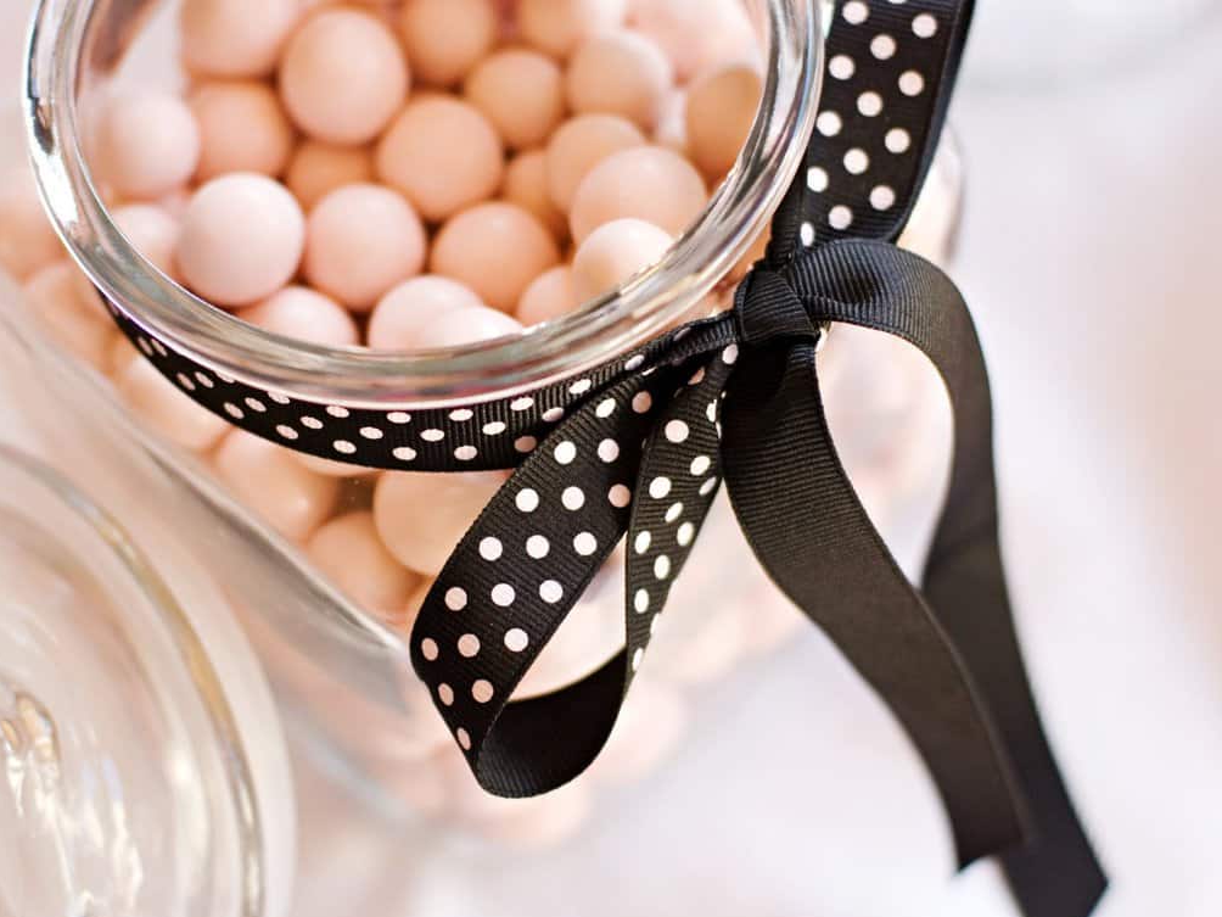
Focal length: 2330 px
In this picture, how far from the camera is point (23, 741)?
About 318 mm.
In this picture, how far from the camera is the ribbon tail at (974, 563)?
About 358 mm.
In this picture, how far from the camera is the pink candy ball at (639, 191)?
About 299 mm.
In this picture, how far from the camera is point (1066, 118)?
About 419 mm.
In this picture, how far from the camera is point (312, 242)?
About 321 mm.
